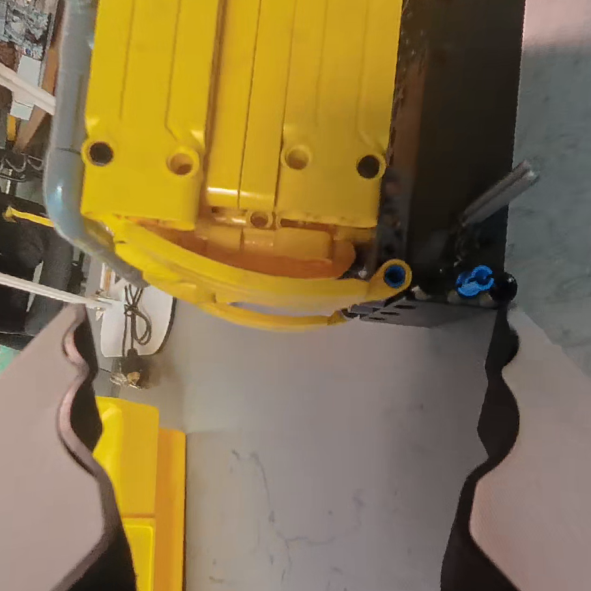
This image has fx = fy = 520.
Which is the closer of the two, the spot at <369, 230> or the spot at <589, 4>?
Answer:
the spot at <369, 230>
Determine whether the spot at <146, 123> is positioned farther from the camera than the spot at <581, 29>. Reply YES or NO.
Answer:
NO
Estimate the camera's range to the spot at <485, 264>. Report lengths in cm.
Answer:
12.4 centimetres
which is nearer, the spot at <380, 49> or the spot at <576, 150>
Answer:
the spot at <380, 49>
